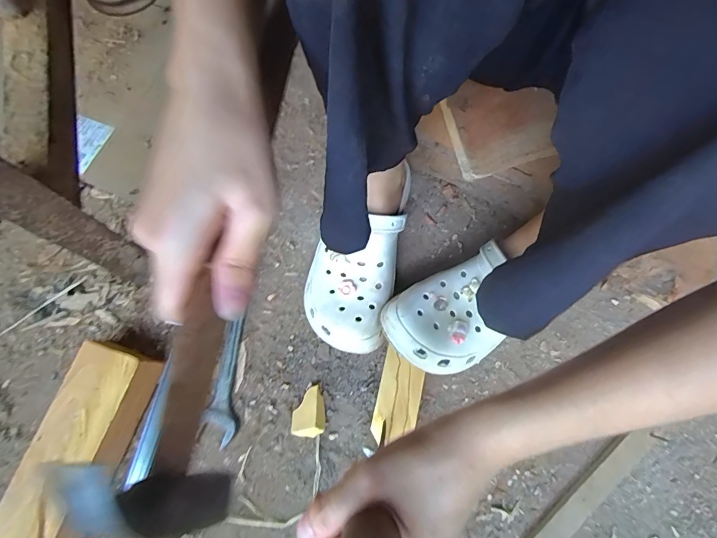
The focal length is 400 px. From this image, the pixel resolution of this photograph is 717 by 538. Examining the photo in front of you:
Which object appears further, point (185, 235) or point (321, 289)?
point (321, 289)

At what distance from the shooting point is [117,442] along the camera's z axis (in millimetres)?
418

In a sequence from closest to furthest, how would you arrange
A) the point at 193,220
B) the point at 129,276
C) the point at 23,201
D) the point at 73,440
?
the point at 193,220 → the point at 23,201 → the point at 73,440 → the point at 129,276

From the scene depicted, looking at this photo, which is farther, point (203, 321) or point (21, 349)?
point (21, 349)

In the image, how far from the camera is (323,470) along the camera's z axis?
0.424 meters

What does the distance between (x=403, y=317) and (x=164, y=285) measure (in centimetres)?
23.7

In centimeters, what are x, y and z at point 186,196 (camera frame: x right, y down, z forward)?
(-8.0, -3.3, 19.2)

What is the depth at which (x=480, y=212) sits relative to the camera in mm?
511

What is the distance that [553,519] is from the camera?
384mm

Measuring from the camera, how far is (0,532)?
14.87 inches

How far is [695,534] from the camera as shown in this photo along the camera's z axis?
37.9 centimetres

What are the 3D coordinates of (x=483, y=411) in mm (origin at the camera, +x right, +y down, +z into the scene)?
(72, 81, 218)

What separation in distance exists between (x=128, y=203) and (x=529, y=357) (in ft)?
1.746

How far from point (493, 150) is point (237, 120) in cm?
32.9

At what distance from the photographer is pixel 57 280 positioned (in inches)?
19.26

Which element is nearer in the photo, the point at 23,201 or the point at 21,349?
the point at 23,201

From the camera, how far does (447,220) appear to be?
0.508 m

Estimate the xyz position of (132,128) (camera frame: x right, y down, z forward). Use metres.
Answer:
(-0.296, -0.183, 0.548)

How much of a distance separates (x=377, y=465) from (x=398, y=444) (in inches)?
0.63

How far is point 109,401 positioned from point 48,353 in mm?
128

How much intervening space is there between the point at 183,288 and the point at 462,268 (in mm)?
283

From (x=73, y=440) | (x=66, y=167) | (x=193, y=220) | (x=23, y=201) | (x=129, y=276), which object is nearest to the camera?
(x=193, y=220)

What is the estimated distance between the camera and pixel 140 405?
432 millimetres
